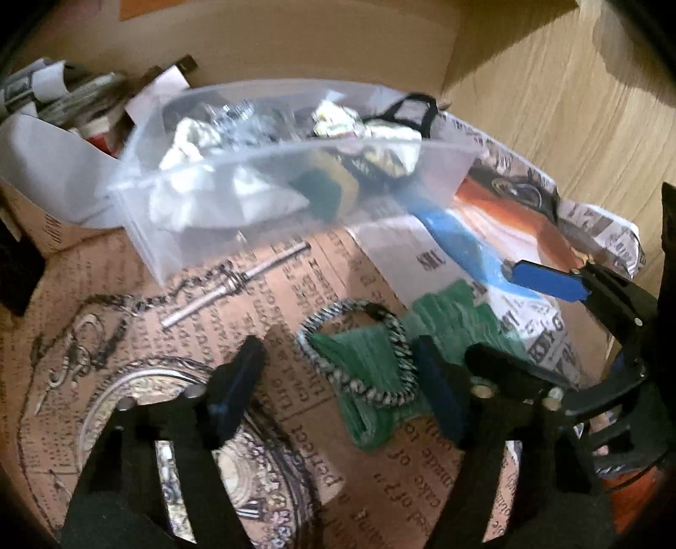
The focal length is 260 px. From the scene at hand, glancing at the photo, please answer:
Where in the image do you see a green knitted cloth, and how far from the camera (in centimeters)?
(448, 321), 12.3 centimeters

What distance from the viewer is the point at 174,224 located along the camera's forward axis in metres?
0.114

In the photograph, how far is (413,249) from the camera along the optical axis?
0.601 feet

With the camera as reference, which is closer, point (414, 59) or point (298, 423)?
point (298, 423)

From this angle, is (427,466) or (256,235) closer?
(427,466)

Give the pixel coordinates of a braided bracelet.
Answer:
[360,359]

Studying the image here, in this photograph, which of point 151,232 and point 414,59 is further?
point 414,59

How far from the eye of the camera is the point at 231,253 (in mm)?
155

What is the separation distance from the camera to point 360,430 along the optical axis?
96 millimetres

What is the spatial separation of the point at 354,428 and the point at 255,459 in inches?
1.86

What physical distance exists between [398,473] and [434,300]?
0.090 m

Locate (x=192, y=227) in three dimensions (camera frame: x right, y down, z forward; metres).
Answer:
(-0.079, -0.025, 0.124)

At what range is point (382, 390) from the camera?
9.7cm

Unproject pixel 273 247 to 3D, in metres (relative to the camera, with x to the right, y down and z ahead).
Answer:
(-0.042, -0.017, 0.164)

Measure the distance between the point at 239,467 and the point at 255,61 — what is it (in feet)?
1.333

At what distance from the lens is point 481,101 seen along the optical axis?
317mm

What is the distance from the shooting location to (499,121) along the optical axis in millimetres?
306

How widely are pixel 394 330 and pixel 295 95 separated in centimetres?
25.2

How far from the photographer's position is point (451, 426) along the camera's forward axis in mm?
68
